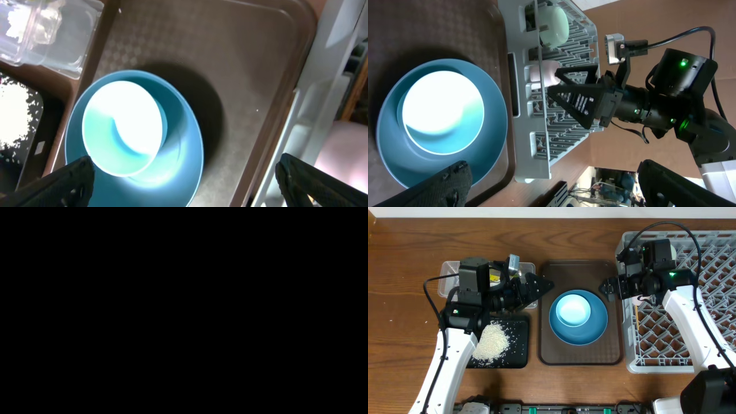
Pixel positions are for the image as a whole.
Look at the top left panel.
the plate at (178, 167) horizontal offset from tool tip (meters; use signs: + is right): -0.005
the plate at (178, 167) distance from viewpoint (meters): 0.258
